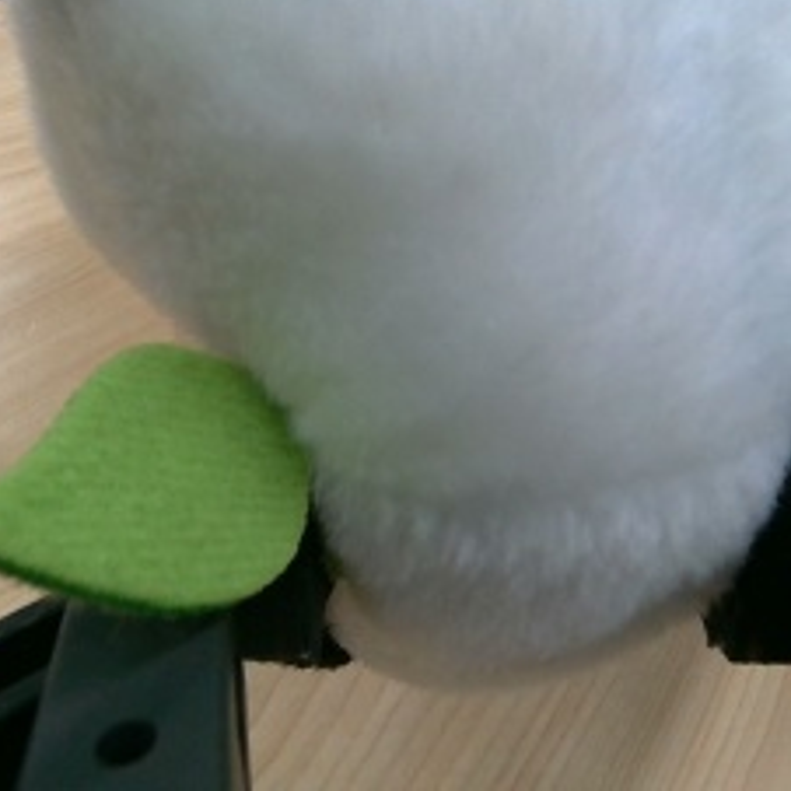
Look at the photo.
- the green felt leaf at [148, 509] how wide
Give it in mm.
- Close to 24 mm.
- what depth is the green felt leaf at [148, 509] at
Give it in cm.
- It's roughly 5.9 cm from the lens.
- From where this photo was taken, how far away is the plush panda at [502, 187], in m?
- 0.055 m, roughly.
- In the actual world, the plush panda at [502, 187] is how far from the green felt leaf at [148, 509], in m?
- 0.036 m
